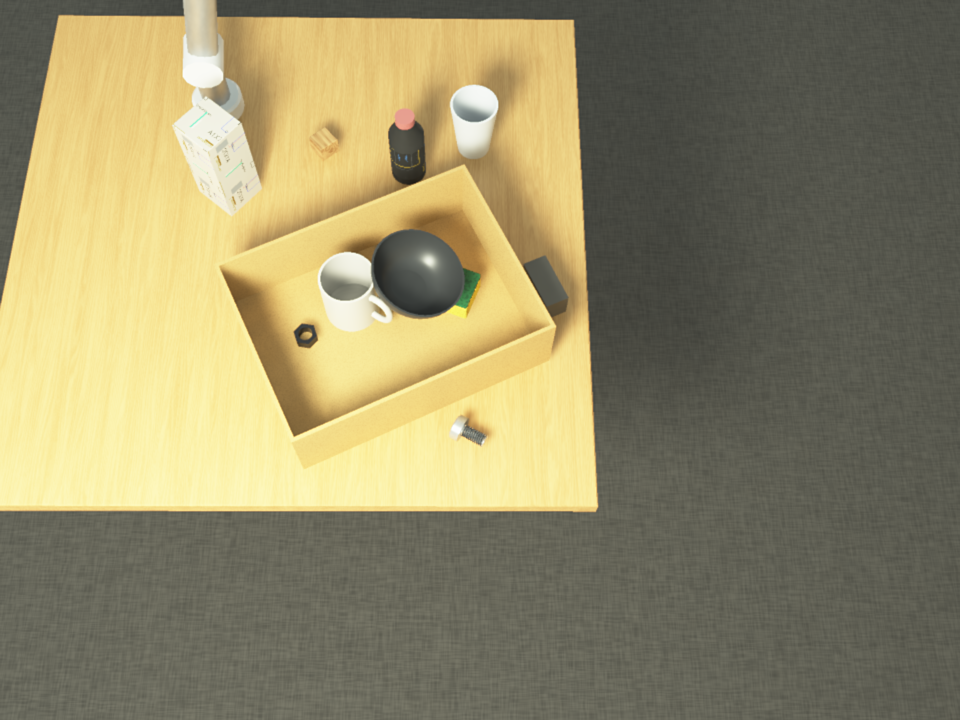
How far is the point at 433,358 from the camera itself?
1.58 metres

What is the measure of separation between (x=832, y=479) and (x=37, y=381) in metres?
1.77

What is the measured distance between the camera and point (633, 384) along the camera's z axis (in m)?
2.56

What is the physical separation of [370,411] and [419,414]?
116 mm

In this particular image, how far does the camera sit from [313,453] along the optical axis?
4.827 feet

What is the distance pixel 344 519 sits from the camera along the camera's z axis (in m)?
2.42

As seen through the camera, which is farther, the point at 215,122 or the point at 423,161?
the point at 423,161

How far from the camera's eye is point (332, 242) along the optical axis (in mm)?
1590

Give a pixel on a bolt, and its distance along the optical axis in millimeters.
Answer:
[466, 431], 1509 millimeters

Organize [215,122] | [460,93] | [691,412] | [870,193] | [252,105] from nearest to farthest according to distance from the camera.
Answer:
[215,122], [460,93], [252,105], [691,412], [870,193]

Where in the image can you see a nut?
[302,330]

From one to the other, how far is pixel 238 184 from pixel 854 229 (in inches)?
69.40

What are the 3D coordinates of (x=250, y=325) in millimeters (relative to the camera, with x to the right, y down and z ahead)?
(-350, -53, 1596)

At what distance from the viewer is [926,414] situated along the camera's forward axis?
100.16 inches

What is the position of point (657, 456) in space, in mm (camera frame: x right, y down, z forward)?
(423, 230, 2490)

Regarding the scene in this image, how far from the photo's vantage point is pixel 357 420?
1.44m

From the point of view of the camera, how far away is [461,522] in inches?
95.21

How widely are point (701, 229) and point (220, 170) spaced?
1.52m

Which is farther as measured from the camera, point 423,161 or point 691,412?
point 691,412
